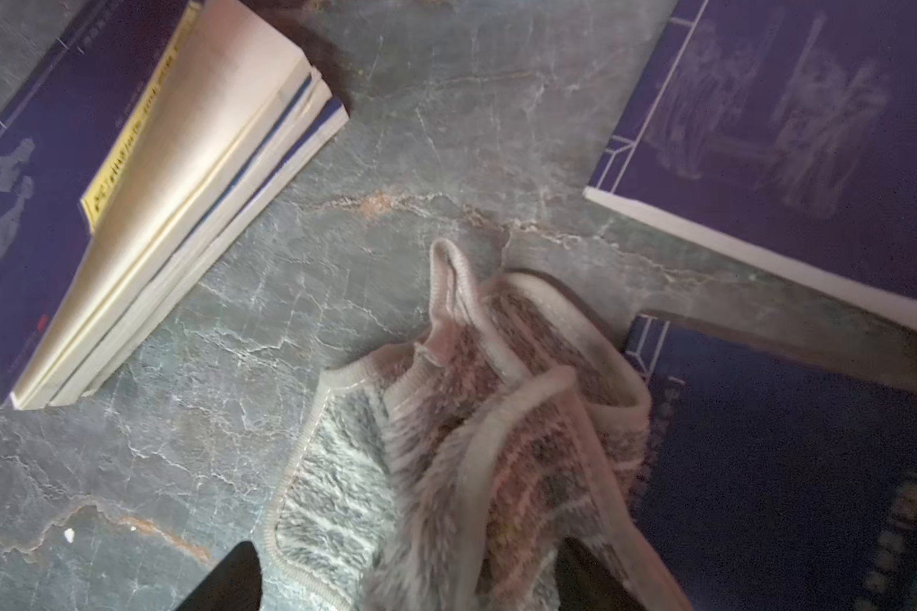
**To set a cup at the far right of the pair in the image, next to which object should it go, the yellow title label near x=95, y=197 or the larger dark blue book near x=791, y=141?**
the larger dark blue book

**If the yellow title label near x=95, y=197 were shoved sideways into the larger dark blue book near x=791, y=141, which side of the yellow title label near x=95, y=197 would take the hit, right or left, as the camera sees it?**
right

